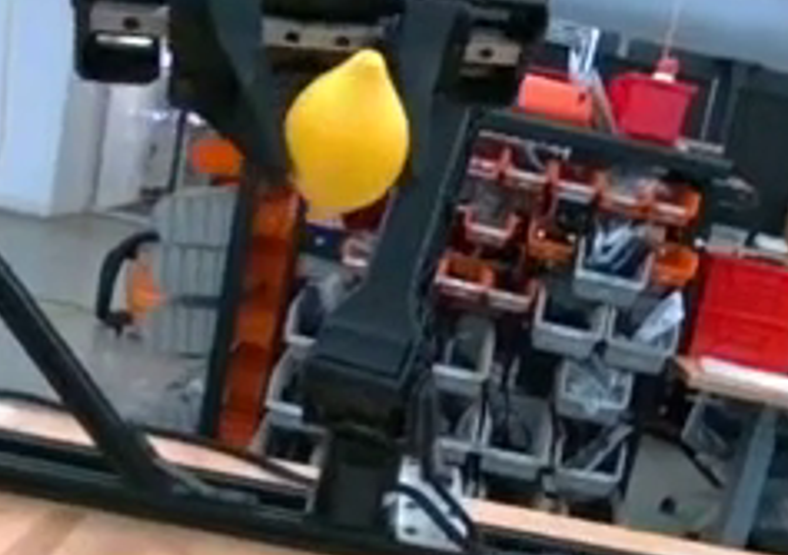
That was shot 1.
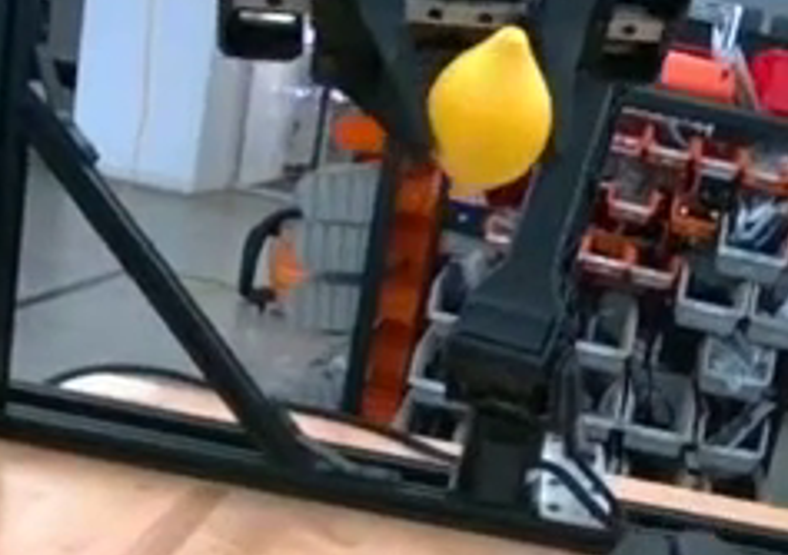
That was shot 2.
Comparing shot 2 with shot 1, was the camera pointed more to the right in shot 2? no
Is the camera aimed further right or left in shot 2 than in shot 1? left
